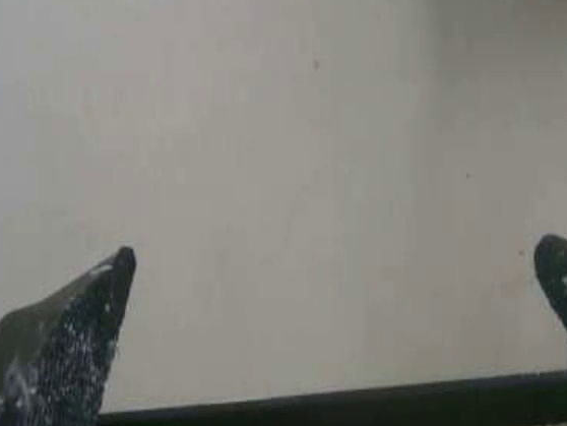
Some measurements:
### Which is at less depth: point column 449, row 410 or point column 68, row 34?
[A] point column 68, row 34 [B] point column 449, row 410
[A]

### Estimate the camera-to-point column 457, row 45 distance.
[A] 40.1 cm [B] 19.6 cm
[A]

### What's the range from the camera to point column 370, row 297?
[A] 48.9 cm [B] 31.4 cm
[A]

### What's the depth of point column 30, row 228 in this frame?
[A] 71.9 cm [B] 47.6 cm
[B]

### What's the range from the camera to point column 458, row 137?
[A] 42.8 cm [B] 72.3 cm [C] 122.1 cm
[A]

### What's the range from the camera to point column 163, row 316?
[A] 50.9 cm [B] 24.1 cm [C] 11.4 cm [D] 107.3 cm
[A]

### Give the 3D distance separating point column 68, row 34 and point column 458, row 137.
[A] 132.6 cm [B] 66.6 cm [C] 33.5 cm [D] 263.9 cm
[C]

